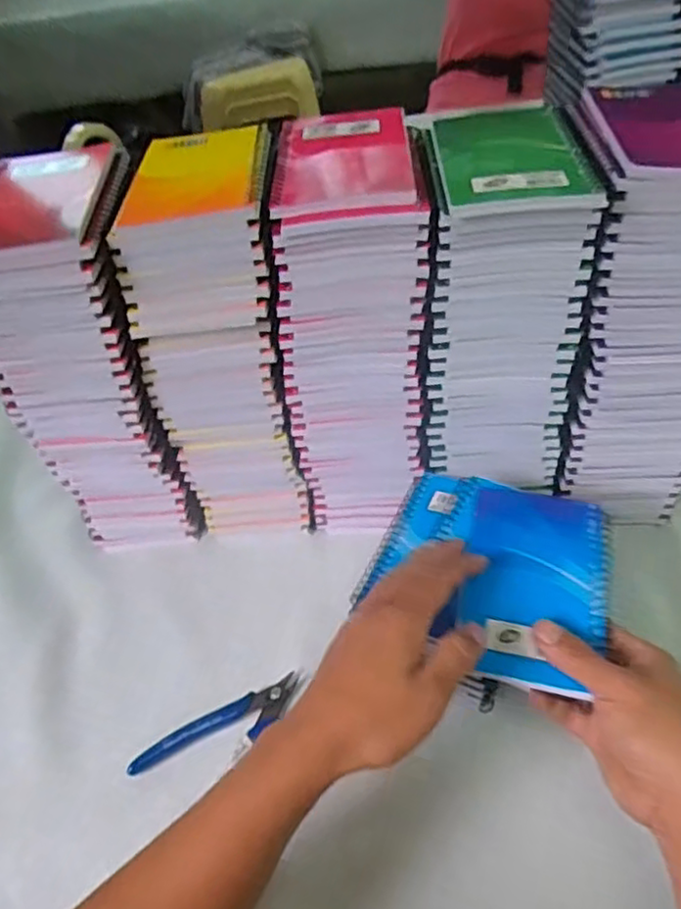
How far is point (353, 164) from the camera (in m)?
0.411
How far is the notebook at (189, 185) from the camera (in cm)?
41.9
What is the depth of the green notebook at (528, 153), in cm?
39.5
